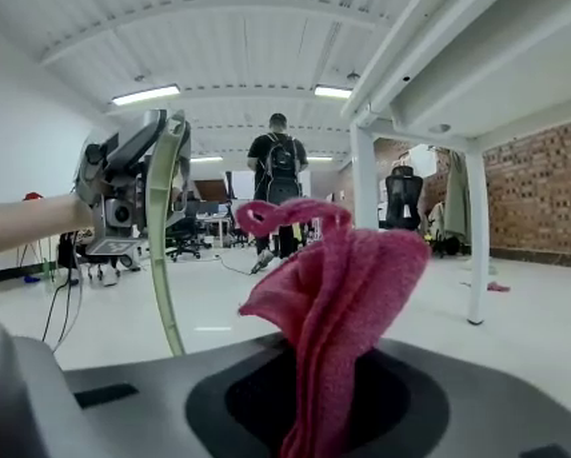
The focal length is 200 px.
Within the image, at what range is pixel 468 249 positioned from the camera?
1898 millimetres

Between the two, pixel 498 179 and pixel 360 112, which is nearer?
pixel 360 112

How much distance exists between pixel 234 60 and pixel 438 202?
377.4 cm

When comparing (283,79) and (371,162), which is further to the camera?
(283,79)

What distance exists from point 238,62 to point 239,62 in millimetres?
21

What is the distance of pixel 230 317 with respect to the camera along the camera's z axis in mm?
953

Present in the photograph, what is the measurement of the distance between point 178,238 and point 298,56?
3.304 metres

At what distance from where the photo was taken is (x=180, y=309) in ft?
3.519

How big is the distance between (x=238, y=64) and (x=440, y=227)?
3668mm

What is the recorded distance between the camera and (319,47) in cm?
223.8

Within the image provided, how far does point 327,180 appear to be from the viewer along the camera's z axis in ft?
20.615

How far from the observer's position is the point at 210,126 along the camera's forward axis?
4560 mm

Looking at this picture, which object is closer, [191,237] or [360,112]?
[360,112]

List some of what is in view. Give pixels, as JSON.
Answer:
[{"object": "person", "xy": [278, 178]}, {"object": "cloth", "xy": [334, 318]}, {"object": "curved green handle", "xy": [158, 250]}]

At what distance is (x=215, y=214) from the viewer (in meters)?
5.715

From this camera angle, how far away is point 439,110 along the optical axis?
276 millimetres

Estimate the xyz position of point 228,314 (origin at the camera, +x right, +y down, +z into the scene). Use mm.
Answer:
(-298, 431, 983)

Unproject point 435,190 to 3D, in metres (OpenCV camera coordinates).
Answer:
(2.259, -0.610, 2.504)
